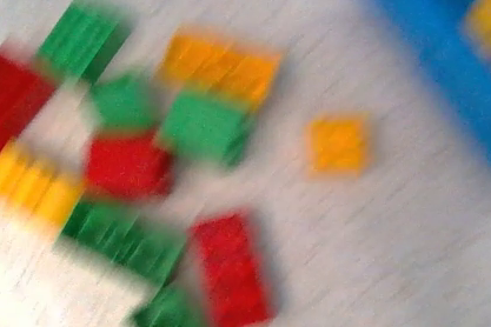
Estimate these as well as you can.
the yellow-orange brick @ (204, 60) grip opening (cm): 3.3
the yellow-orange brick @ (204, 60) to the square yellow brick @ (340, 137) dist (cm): 9.0
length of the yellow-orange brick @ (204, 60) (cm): 6.4
